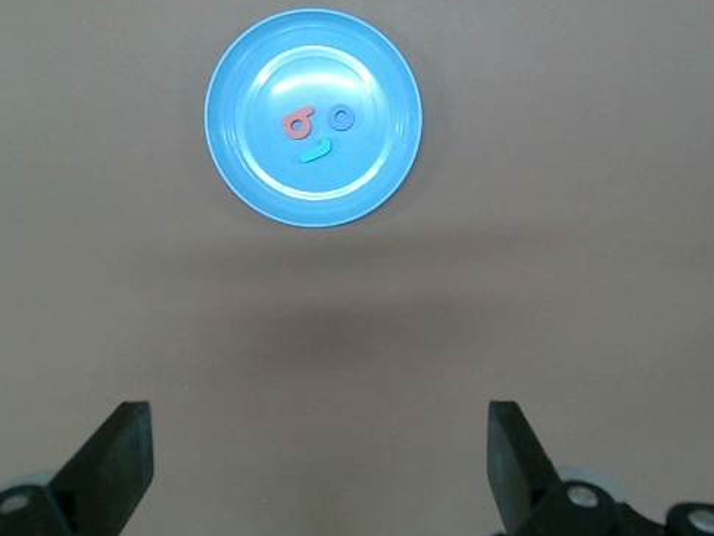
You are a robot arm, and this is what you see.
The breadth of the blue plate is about 8 inches.
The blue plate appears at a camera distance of 21 inches.
